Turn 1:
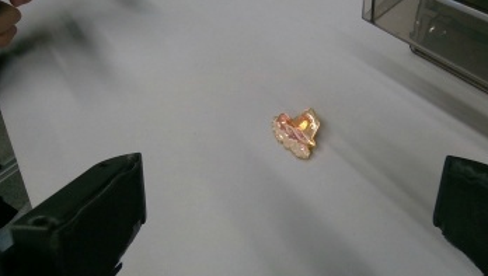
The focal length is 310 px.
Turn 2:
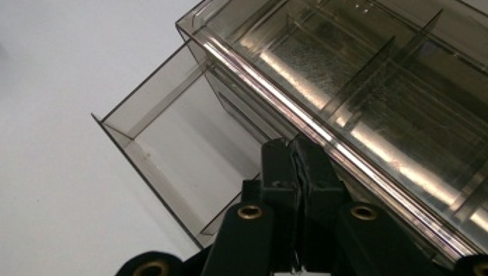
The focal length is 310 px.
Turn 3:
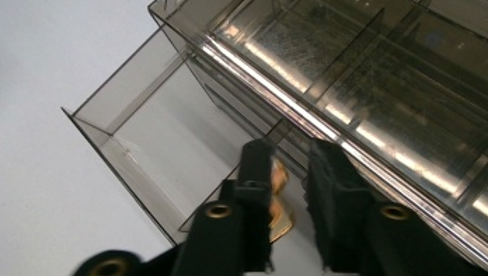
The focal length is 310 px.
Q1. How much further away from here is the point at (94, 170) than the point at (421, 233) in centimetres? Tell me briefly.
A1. Just about 18.8 cm.

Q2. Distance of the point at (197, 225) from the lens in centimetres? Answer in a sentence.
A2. That's 6.4 cm.

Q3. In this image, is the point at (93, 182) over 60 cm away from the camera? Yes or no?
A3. no

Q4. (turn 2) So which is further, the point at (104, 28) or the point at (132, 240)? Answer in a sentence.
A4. The point at (104, 28) is further.

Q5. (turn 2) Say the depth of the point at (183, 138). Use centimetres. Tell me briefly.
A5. Maybe 24.9 cm.

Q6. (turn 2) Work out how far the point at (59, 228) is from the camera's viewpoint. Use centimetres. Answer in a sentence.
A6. The point at (59, 228) sits about 24.6 cm away.

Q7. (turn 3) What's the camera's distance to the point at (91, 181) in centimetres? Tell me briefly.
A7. Approximately 24.4 cm.

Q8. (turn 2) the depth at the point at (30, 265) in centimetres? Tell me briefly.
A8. 24.2 cm from the camera.

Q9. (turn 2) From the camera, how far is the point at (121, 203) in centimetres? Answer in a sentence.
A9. I'd say 24.2 cm.

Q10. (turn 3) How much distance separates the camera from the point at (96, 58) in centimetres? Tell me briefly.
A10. Around 28.9 cm.

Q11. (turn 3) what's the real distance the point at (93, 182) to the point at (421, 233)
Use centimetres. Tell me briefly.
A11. approx 24.0 cm

